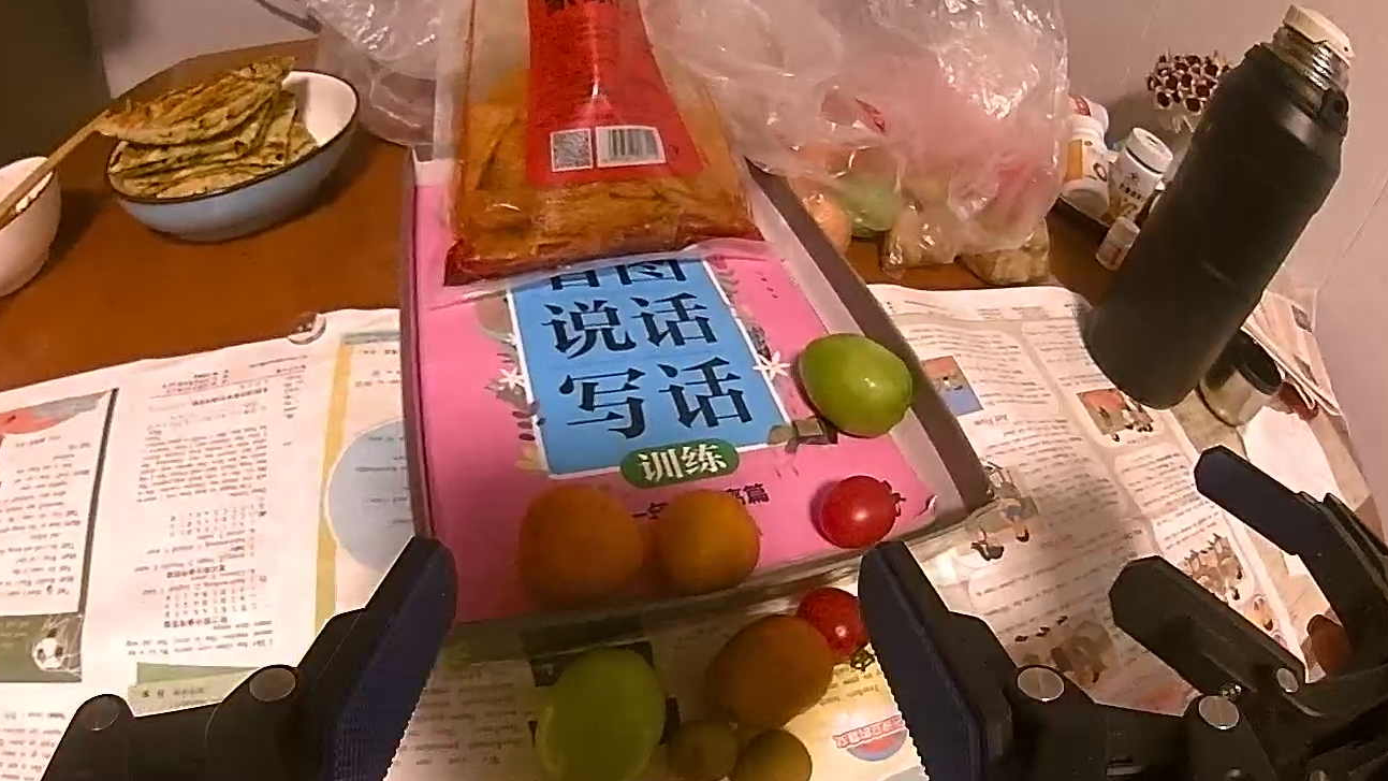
With y measured downward from the top of the image, whose center has the lower y number, the smaller green fruit located at (704, 747) or the large green fruit located at (847, 373)?
the large green fruit

Drawing a vertical divider line midway between the orange-coloured fruit located at (579, 543) and the large green fruit located at (847, 373), which side of it is the orange-coloured fruit located at (579, 543) on, left or right?
left

